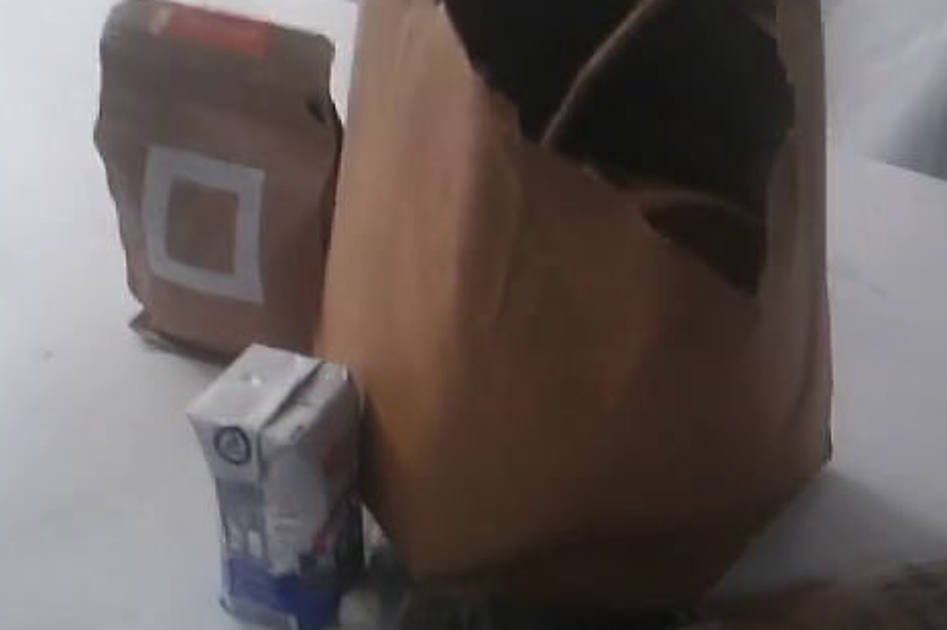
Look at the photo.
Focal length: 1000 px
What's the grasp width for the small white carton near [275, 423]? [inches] 2.0 in
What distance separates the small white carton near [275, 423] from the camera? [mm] 333 mm
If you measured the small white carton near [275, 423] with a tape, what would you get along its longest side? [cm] 10.8 cm
